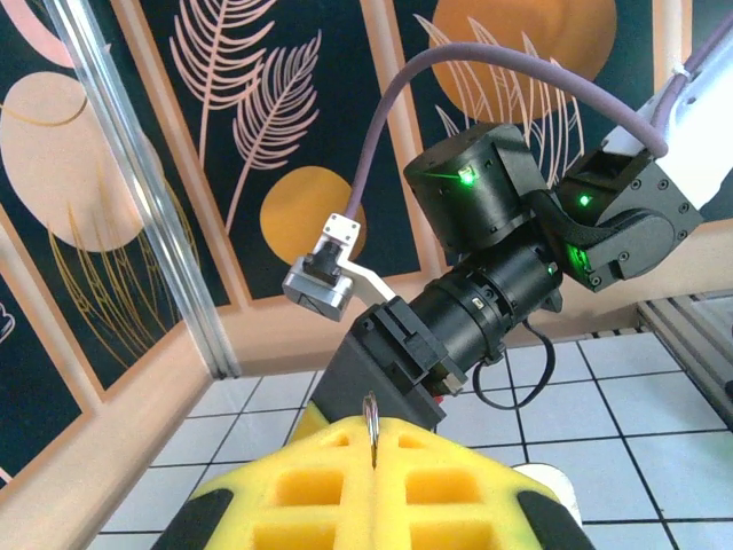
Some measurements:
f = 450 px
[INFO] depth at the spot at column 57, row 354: 56.0 cm
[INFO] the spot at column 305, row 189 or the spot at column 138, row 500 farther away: The spot at column 305, row 189
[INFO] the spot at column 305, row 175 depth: 71.0 cm
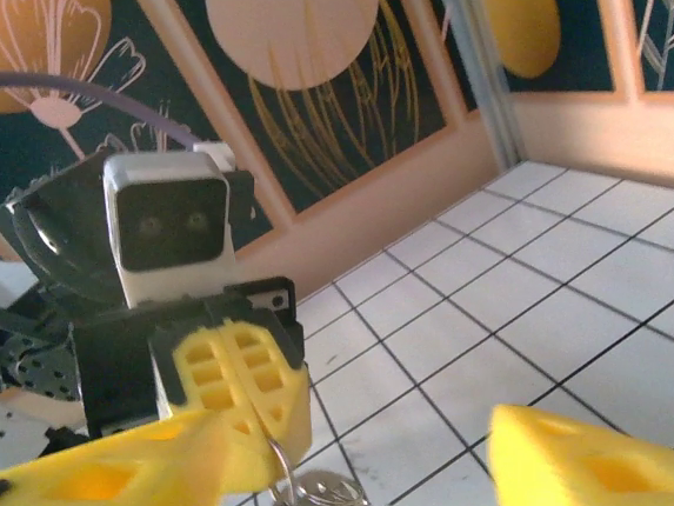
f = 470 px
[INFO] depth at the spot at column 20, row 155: 63.0 cm
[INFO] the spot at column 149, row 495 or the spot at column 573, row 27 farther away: The spot at column 573, row 27
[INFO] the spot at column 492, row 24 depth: 73.2 cm
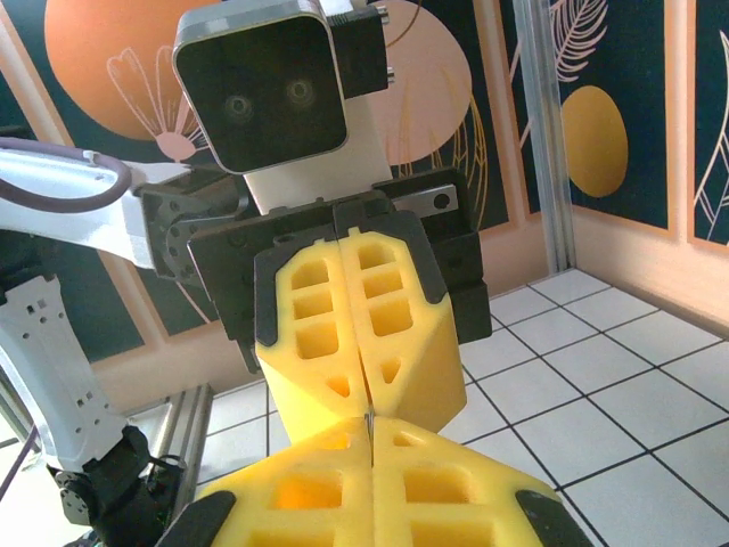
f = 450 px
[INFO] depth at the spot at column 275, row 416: 68.2 cm
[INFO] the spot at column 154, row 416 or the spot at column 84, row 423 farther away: The spot at column 154, row 416
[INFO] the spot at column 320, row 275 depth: 13.3 cm
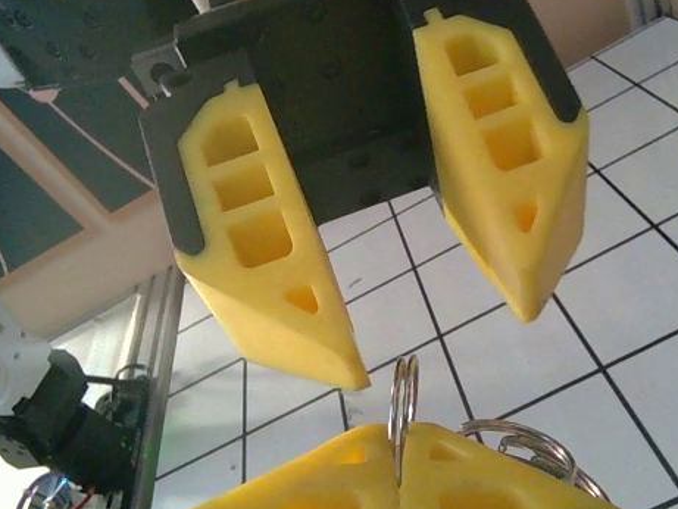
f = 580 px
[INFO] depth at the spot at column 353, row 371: 10.2 cm
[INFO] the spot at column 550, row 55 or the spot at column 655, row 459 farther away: The spot at column 655, row 459
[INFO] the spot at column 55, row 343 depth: 86.7 cm
